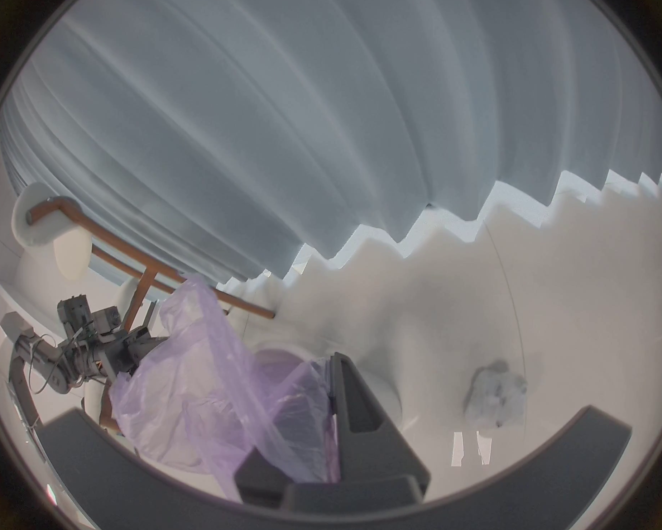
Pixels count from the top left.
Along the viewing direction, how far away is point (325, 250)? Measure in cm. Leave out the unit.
49.3

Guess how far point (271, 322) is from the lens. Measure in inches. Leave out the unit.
22.6

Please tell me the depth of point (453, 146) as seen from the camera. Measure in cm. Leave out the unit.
24.3

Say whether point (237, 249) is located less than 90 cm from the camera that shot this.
Yes

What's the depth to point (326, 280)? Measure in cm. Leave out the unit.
52.9

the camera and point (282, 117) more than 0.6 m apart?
No

